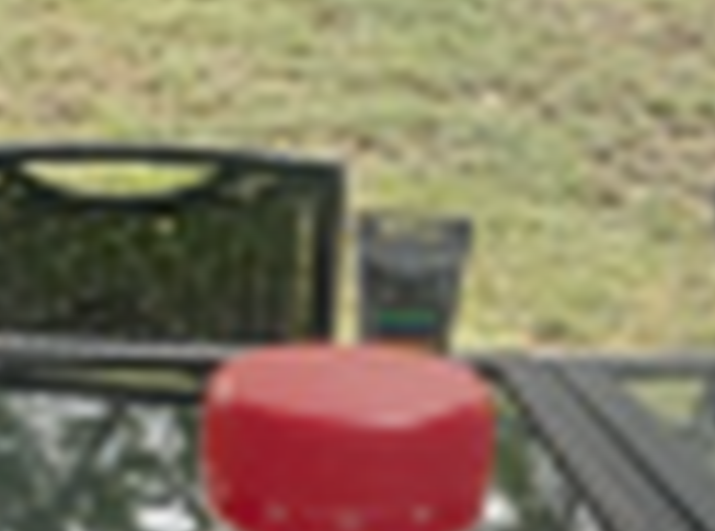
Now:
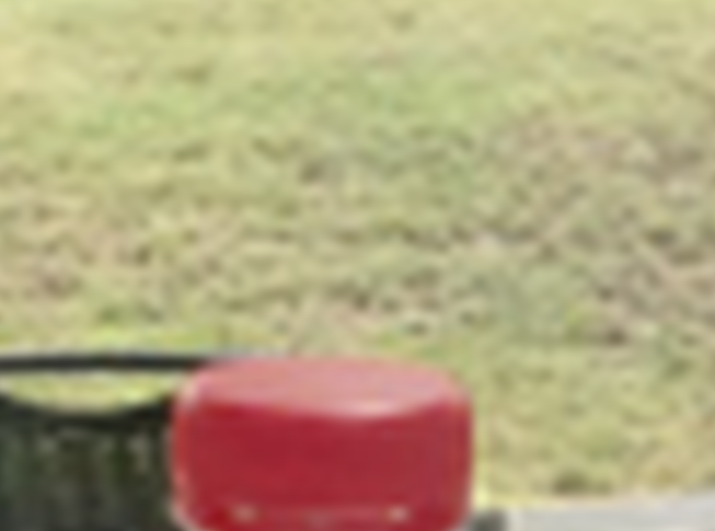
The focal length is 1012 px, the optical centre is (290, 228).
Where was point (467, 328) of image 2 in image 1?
[464, 177]
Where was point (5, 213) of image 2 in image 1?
[23, 41]
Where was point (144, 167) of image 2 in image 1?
[160, 4]
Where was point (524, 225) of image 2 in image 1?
[528, 84]
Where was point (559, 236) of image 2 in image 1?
[560, 98]
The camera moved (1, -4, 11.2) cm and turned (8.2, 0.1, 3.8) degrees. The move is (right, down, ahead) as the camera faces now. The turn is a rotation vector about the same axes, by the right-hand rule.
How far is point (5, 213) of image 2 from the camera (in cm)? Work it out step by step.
Match in image 1: (23, 41)
Lens distortion: too large to triangulate
Estimated depth ≈ 360.0 cm
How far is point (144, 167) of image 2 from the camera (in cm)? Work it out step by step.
Match in image 1: (160, 4)
Lens distortion: small
Without the rotation = (160, 4) rotated by (-8.2, -0.1, -3.8) degrees = (151, 161)
Shift in x = 151 - 144 = 7 px, too small to triangulate
Estimated depth ≈ 370.8 cm
